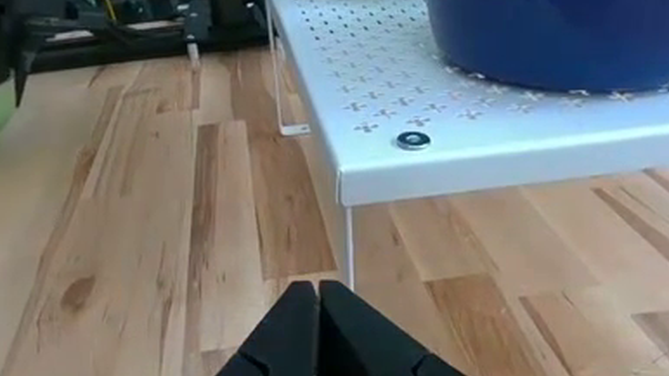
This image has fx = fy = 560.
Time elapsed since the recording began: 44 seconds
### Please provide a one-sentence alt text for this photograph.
A white perforated shelf with a blue container stands on a wood-patterned surface in front of a dark gripper.

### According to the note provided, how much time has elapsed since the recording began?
44 seconds

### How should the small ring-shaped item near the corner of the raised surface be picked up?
Grip it gently by its outer edge.

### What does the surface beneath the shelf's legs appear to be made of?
Wood or wood-look planks

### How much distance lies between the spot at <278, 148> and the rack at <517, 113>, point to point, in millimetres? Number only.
309

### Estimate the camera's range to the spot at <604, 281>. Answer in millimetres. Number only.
316

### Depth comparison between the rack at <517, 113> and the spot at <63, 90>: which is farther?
spot at <63, 90>

